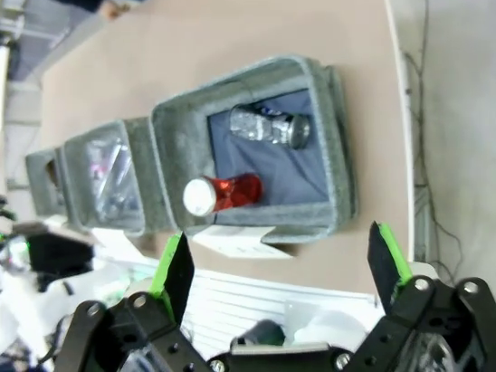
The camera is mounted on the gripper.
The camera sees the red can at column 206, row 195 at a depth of 41.7 centimeters.
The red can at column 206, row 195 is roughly 4.2 centimeters across.
